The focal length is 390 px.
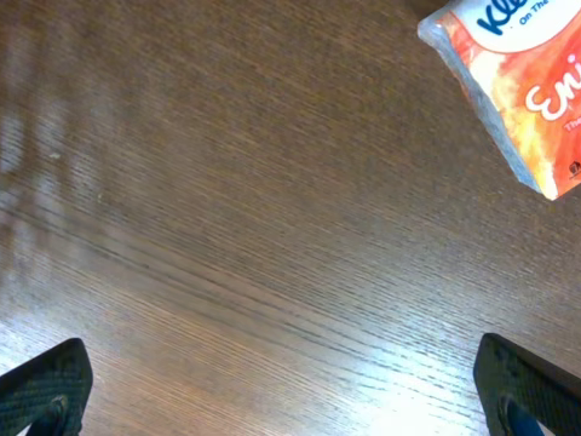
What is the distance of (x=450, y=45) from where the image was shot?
0.122 meters

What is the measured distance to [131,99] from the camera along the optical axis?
0.172m

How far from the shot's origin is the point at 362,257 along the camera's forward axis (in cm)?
18.3

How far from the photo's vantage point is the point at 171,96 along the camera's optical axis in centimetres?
16.9

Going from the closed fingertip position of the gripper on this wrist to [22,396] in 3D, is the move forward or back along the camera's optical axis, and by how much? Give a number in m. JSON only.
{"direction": "back", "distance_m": 0.025}

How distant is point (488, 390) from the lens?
9.0 centimetres

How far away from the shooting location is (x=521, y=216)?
16.7 cm

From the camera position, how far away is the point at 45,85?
175mm

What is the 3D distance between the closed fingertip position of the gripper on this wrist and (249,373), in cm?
13.3

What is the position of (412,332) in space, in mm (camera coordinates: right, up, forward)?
(60, -56, 193)

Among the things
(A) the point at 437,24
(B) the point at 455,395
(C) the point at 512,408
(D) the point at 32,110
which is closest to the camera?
(C) the point at 512,408

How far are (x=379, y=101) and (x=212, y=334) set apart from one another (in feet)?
0.472

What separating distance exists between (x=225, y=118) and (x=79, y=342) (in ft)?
0.357

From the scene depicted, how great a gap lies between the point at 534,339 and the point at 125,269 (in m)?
0.205

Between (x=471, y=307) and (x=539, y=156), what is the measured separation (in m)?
0.084

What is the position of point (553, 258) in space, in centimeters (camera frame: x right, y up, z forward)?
(11.5, -1.8, 17.2)

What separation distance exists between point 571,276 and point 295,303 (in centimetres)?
12.5

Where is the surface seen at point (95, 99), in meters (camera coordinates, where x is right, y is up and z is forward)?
(-0.088, 0.053, 0.174)

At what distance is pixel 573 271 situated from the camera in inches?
6.79

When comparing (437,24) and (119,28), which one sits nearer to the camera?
(437,24)

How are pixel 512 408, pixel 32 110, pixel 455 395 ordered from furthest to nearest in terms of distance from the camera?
pixel 455 395 → pixel 32 110 → pixel 512 408

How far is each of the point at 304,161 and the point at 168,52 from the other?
2.86 inches

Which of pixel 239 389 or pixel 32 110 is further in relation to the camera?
pixel 239 389

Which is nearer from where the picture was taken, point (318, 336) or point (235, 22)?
point (235, 22)

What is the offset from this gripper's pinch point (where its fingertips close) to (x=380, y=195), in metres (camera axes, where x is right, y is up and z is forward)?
(0.042, 0.044, 0.077)

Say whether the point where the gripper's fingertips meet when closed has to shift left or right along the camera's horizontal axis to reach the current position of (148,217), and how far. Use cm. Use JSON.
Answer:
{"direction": "left", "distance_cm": 6.7}

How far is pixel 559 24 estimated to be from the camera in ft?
0.371
